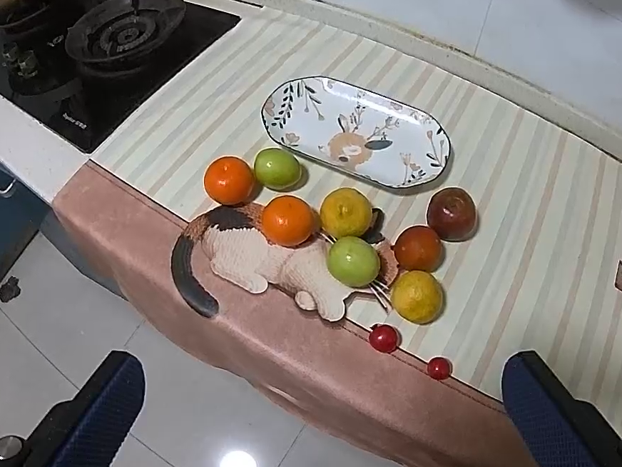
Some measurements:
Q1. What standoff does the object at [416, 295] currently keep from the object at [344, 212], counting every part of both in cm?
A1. approx. 7 cm

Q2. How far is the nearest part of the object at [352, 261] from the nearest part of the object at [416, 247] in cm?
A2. approx. 3 cm

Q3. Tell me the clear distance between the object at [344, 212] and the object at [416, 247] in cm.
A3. approx. 4 cm

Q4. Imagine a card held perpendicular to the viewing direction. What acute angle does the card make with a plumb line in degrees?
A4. approx. 61°

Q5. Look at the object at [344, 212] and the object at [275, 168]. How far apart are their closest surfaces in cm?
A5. approx. 6 cm

